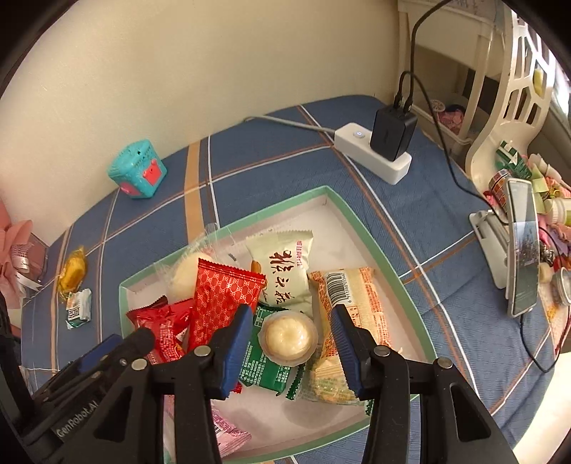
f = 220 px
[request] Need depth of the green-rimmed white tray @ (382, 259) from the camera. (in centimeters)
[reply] Approx. 19.7 cm
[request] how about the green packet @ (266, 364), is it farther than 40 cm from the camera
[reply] No
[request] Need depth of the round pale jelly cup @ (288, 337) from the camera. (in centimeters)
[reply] Approx. 14.2 cm
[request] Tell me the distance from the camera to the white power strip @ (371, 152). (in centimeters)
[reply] Approx. 26.1 cm
